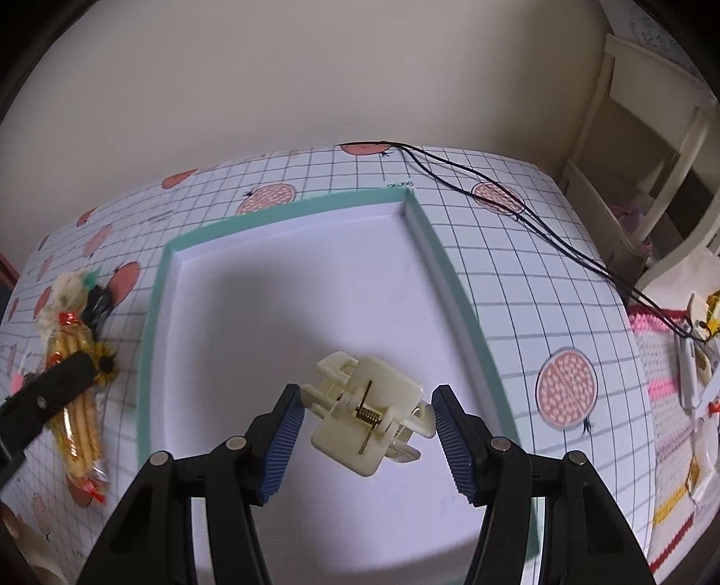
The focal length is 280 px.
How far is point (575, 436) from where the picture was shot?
14.7 centimetres

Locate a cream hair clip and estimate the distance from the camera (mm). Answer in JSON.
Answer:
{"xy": [367, 418], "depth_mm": 96}

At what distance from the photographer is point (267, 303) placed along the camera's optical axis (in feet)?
0.66

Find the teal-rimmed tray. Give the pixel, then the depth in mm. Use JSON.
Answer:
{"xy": [439, 252], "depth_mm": 193}

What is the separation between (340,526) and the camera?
130mm

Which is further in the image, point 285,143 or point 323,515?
point 285,143

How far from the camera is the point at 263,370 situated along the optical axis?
0.581ft

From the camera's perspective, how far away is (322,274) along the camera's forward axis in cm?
21.4

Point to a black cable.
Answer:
(518, 207)

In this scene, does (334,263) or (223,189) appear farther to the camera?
(223,189)

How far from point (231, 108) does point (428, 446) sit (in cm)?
44.7

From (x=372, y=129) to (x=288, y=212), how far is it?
212mm

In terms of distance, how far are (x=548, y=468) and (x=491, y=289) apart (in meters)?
0.17

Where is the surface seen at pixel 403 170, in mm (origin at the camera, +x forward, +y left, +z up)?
(290, -45, 170)

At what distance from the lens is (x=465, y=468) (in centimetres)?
7.2

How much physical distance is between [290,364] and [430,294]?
11.2cm

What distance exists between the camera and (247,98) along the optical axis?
0.26 m

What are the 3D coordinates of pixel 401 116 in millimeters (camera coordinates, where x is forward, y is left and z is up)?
(308, -50, 275)

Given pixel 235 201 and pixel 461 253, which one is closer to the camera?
pixel 461 253

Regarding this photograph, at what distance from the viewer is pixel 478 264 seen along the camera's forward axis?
222 millimetres
